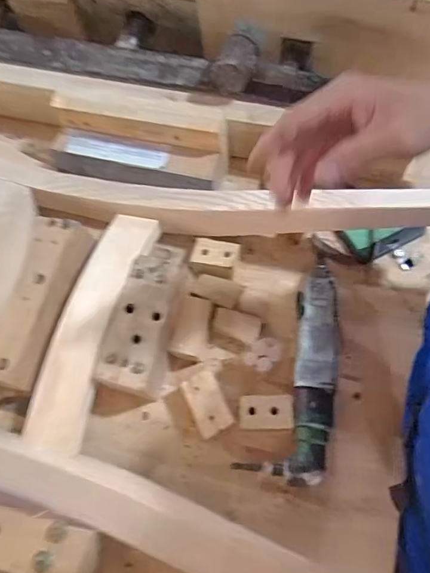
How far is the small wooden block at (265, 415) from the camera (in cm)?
50.6
